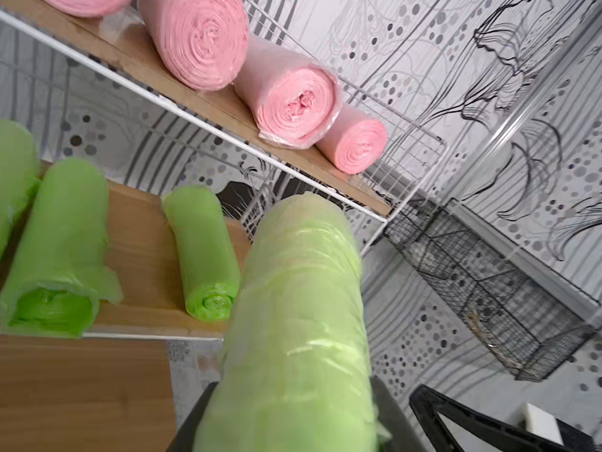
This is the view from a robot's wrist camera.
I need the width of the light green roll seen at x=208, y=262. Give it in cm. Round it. 5 centimeters
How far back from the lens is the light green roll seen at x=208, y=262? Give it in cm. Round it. 28 centimeters
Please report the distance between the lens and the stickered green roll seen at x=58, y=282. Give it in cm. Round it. 18 centimeters
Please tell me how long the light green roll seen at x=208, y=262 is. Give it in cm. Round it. 14 centimeters
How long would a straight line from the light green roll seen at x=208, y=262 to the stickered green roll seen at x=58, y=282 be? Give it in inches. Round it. 5 inches
